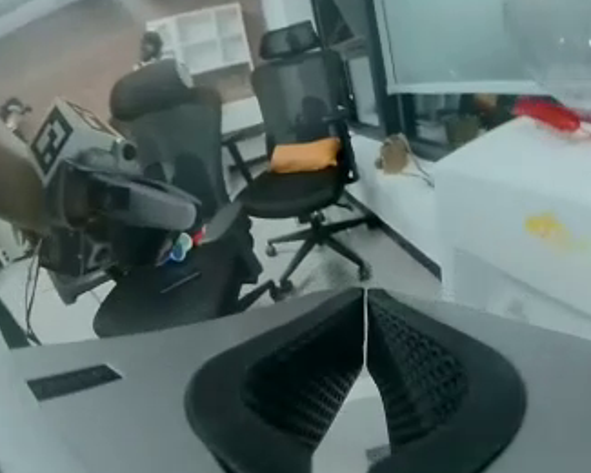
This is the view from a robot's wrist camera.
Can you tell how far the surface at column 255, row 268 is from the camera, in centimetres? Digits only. 96.3
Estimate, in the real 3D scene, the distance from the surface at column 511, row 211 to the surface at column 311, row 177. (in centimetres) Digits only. 106.9
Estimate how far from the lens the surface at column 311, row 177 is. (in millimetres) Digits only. 1211
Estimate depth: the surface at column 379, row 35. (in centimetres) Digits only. 119.9
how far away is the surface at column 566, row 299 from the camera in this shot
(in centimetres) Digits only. 15.4
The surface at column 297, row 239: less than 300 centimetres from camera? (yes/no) Yes.
